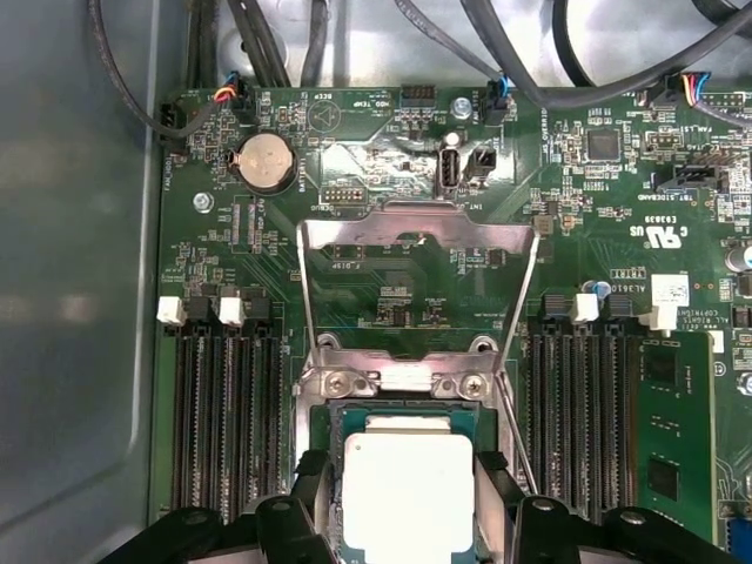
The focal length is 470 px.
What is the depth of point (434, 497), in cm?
15.5
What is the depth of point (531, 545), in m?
0.087
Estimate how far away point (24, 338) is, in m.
0.111
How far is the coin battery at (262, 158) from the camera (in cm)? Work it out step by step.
Actual span ≈ 2.3 cm
Endpoints: (243, 139), (288, 185)
Apparent span = √((288 - 243)² + (185 - 139)²) = 64 px
Distance = focal length · actual span / apparent span = 470 · 2.3 / 64 = 16.9 cm
